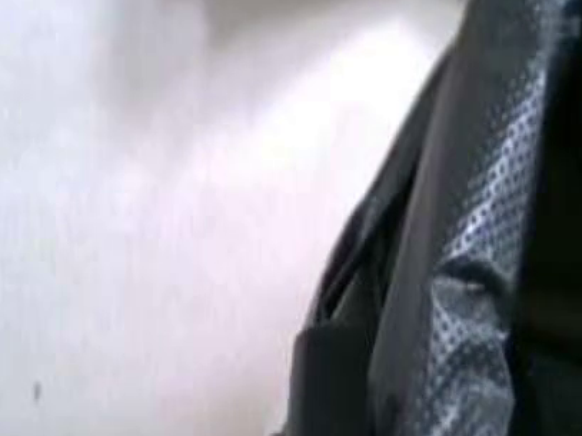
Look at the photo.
(1) which one is more distant the point at 160,432 or the point at 358,106
Solution: Depth comparison of the point at 160,432 and the point at 358,106: the farther is the point at 160,432.
(2) For this image, determine the depth of the point at 10,186. Answer in mm.
Solution: The distance between the camera and the point at 10,186 comes out to 337 millimeters.
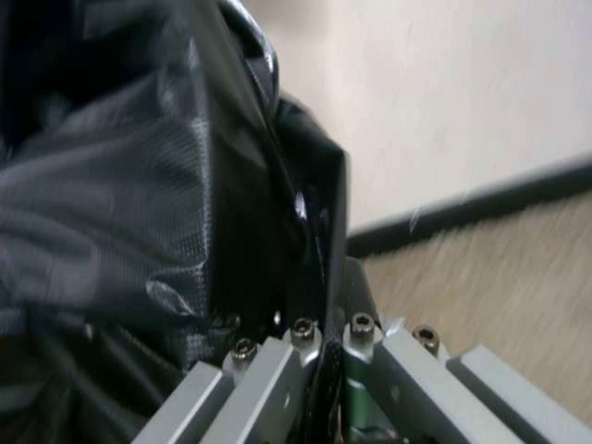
(3) which one is more distant the point at 380,211 or the point at 459,52
Solution: Depth comparison of the point at 380,211 and the point at 459,52: the farther is the point at 380,211.
(4) For this image, determine the depth of the point at 479,103. Answer in mm.
Solution: The distance between the camera and the point at 479,103 comes out to 391 millimeters.
